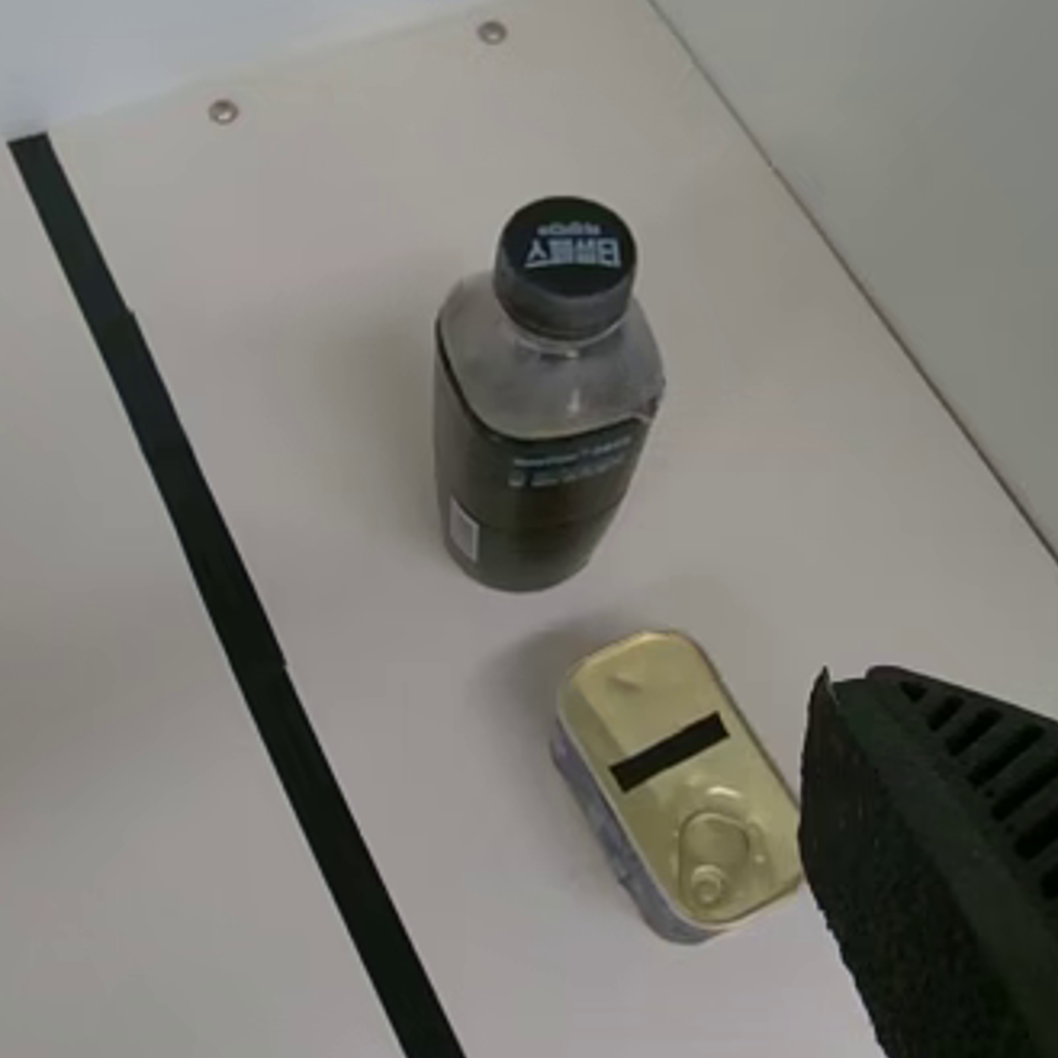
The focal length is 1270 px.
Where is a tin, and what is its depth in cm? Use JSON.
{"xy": [631, 702], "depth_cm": 42.9}
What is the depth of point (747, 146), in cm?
60.0
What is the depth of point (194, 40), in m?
0.575
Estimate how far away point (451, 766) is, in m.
0.465
